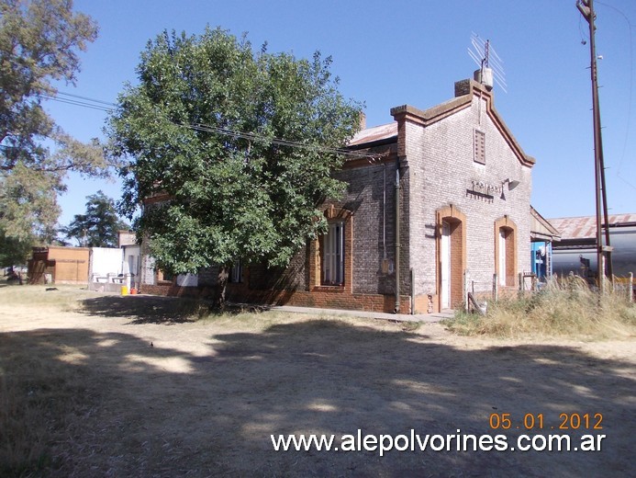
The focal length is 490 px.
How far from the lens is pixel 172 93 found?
43.0ft

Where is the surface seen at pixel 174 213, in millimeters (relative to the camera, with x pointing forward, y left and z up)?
(12625, 3704, 653)

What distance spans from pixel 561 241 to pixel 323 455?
24946 mm

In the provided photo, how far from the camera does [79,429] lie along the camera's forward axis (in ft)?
16.1

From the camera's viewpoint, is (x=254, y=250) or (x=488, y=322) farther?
(x=254, y=250)

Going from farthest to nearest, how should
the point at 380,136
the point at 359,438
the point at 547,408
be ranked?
the point at 380,136
the point at 547,408
the point at 359,438

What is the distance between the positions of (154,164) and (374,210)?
650 centimetres

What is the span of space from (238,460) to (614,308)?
10.6 meters

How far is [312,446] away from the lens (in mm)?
4539

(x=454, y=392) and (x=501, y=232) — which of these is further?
(x=501, y=232)

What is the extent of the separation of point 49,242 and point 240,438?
130ft

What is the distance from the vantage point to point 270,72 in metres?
14.3

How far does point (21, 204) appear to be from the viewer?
1100 inches

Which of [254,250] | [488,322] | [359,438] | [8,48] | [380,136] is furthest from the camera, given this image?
[8,48]

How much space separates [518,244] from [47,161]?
27193 millimetres

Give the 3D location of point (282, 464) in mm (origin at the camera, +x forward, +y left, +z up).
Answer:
(4145, 304, -1913)

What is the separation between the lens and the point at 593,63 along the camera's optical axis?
14.0m

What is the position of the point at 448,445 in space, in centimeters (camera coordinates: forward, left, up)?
(451, -120, -190)

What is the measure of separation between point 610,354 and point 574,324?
6.95 feet

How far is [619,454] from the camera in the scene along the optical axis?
14.1 feet

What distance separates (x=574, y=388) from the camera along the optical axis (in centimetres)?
657

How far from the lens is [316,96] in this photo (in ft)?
49.2

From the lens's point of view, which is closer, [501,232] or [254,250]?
[254,250]
